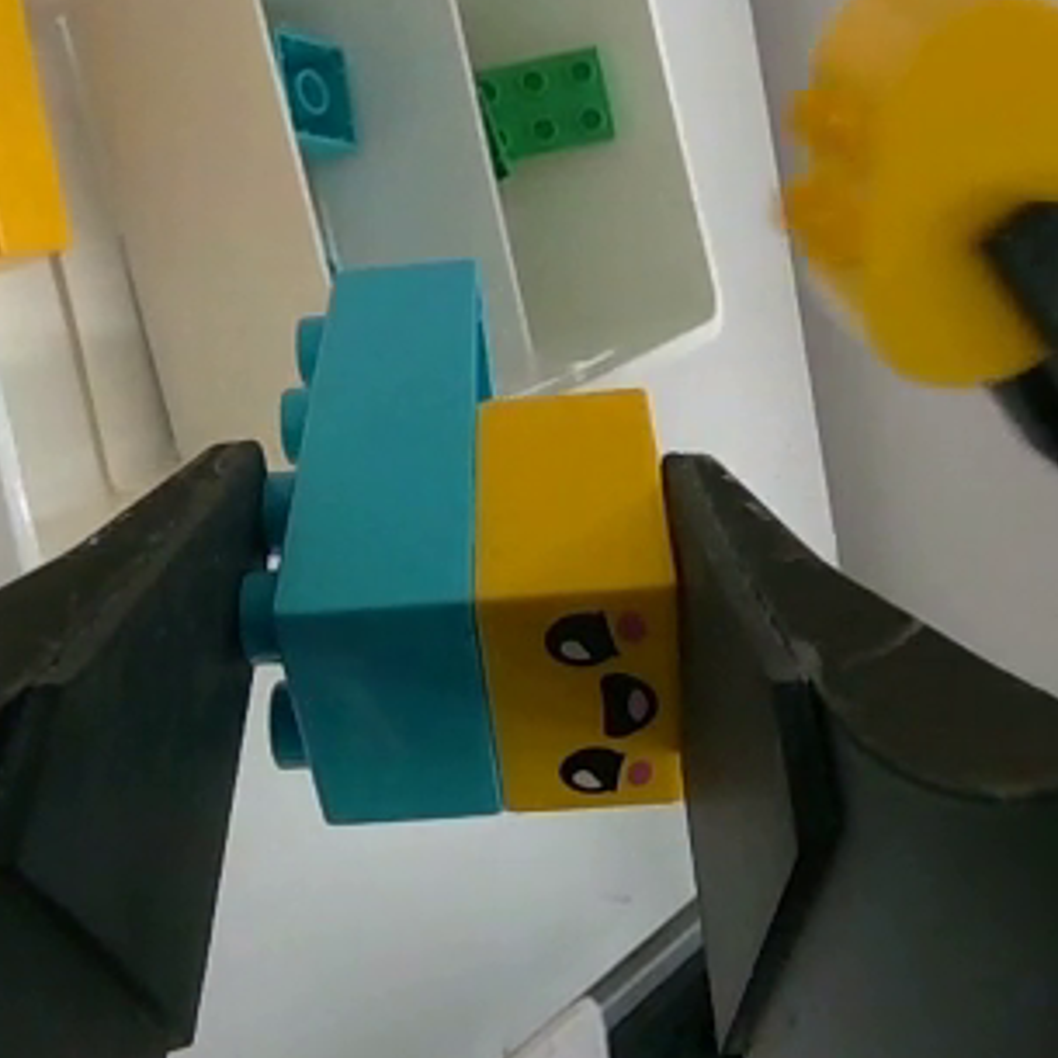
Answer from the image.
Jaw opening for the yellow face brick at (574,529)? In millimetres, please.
around 18mm
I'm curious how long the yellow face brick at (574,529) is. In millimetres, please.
around 43mm
